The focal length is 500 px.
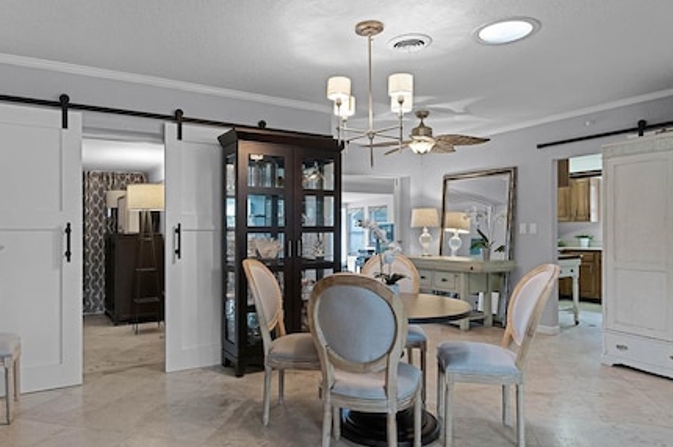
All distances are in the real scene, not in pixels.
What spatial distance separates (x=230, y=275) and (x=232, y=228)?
396 millimetres

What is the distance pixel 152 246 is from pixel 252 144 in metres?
2.81

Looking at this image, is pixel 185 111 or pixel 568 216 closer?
pixel 185 111

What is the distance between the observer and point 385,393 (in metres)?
2.25

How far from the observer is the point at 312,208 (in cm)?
426

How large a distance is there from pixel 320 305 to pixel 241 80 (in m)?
2.45

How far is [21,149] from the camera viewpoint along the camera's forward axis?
3406 millimetres

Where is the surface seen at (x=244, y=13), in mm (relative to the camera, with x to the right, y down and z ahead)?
(-520, -1180, 2806)

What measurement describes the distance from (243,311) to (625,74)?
3512 mm

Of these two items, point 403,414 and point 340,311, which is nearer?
point 340,311

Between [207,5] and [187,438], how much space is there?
2.39 m

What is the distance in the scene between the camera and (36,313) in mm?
3463

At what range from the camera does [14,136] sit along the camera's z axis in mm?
3387

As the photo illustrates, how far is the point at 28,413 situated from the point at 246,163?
7.46ft

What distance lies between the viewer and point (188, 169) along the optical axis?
4.11m

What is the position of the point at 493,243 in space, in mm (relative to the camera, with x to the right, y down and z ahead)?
(1866, 240, 6073)

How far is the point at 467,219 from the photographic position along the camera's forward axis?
6341mm

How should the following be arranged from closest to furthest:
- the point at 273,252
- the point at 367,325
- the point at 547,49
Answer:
1. the point at 367,325
2. the point at 547,49
3. the point at 273,252

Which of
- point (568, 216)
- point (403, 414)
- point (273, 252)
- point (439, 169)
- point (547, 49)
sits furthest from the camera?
point (568, 216)

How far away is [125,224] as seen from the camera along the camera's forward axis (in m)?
6.23

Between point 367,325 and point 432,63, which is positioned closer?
point 367,325

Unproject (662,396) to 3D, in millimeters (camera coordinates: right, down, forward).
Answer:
(2247, 1200, 3549)

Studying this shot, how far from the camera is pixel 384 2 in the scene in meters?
2.69
